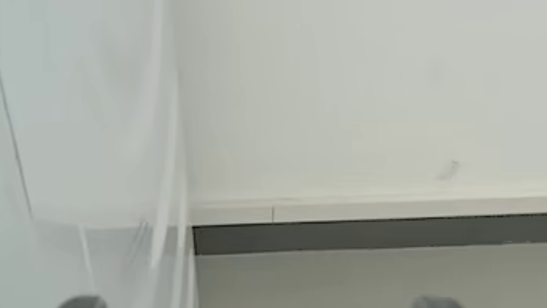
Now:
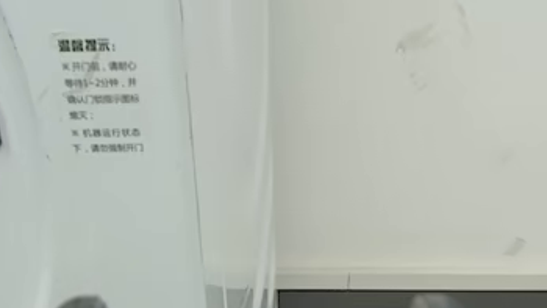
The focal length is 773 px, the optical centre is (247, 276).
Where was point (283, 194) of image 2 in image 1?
[195, 120]
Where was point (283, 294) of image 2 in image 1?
[198, 231]
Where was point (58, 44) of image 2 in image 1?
out of view
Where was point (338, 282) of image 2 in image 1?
[260, 215]
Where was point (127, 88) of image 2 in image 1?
out of view
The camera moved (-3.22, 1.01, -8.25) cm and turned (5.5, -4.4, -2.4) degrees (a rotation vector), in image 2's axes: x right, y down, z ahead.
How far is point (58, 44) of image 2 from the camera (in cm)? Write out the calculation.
Match in image 1: out of view, so can't triangulate
Depth: about 29.9 cm
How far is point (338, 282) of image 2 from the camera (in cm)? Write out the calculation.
Match in image 1: (260, 215)
Lens distortion: small
Corrected for the turn = (260, 215) rotated by (-5.5, 4.4, 2.4) degrees = (320, 291)
Parallax in x = 320 - 338 = -18 px
Pixels from centre = 320 - 247 = 73 px
Depth = (focal length * move right - pixels from centre * move ahead) / parallax = (773 * (-3.22) - 73 * (-8.25)) / (-18) = (-2489.06 - (-602.25)) / (-18) = -1886.81 / (-18) = 104.8 cm
